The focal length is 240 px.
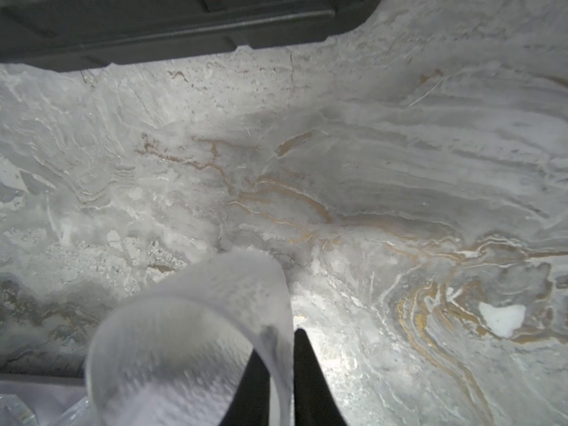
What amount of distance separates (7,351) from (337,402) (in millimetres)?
279

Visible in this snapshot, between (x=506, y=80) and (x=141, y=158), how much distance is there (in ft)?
0.72

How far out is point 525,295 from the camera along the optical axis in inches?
4.99

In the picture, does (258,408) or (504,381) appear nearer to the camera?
(258,408)

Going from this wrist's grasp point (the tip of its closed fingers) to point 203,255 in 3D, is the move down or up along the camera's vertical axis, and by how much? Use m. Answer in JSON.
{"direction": "up", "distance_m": 0.022}

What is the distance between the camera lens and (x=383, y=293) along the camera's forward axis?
0.464 feet

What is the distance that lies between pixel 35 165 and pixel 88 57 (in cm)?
10.1

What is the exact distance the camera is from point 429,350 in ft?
0.46

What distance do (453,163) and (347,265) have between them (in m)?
0.08

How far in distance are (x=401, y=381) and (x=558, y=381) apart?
7.7cm

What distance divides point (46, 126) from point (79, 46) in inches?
3.40

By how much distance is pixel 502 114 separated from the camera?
12.1 centimetres

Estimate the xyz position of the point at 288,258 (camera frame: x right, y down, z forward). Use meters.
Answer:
(0.002, 0.027, 0.151)

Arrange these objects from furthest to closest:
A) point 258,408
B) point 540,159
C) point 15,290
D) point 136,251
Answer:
point 15,290 > point 136,251 > point 540,159 > point 258,408

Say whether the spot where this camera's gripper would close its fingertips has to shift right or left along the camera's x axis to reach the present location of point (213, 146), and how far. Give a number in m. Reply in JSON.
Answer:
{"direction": "left", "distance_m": 0.046}

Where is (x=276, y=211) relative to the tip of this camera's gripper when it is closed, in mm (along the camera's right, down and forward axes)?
(-6, -50, 54)

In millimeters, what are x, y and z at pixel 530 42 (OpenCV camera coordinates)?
(122, -78, 116)

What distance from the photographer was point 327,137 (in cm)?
14.0

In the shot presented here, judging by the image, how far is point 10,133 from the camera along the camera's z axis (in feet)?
0.62

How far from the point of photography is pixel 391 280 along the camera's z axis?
0.14 m

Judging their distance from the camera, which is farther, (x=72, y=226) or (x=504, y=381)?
(x=72, y=226)

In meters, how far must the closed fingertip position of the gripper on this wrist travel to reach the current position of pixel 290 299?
0.06

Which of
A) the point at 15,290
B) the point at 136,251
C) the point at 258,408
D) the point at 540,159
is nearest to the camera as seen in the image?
the point at 258,408

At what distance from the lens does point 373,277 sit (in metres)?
0.14

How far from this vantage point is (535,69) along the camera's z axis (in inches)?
4.60

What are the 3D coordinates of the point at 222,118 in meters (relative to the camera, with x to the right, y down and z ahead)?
(-0.039, -0.057, 0.151)

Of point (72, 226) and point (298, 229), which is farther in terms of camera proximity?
point (72, 226)
